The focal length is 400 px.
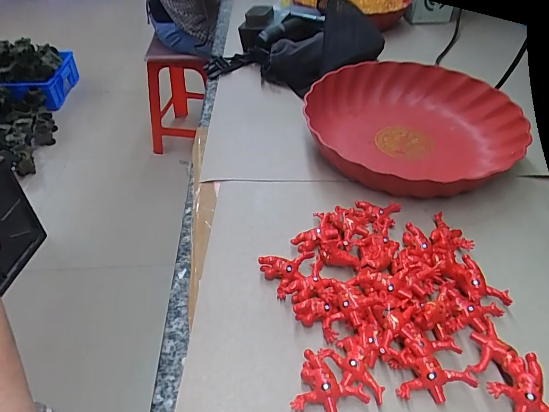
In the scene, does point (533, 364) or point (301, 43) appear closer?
point (533, 364)

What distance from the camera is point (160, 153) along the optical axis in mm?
1882

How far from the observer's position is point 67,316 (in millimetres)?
1408

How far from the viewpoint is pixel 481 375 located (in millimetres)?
279

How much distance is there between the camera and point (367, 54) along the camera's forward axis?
646 mm

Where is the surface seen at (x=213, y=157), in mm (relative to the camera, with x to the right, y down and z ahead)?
(-111, -88, 714)

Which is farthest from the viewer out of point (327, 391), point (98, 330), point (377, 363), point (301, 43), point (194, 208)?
point (98, 330)

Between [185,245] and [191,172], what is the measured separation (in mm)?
123

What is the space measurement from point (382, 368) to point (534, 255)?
203 mm

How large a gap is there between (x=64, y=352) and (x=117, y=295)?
0.307m

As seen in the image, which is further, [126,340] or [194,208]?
[126,340]

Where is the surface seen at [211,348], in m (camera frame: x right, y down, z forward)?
(-0.047, 0.107, 0.297)

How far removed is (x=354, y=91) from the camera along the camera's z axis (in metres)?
0.565

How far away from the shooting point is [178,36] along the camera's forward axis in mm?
1626

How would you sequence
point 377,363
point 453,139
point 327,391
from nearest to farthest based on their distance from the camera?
1. point 327,391
2. point 377,363
3. point 453,139

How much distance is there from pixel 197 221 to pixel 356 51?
412 mm

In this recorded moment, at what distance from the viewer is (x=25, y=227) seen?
133.1cm

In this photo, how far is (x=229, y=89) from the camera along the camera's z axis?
0.666 m

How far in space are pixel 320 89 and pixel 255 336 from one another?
35.2 cm

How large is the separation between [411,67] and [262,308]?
1.419ft

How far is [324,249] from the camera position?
13.71 inches

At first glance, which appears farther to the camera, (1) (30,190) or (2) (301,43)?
(1) (30,190)

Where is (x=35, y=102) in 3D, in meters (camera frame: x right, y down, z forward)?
(-1.279, -0.552, 2.119)
